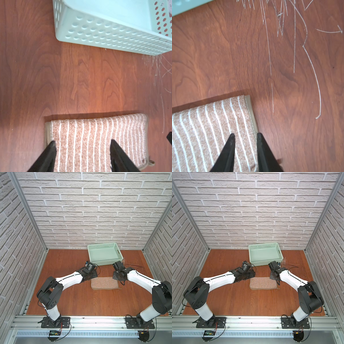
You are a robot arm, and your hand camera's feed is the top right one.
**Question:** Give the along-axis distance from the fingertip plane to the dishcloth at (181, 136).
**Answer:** 4.3 cm

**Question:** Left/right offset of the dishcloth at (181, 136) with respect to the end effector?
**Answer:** left: 11.1 cm

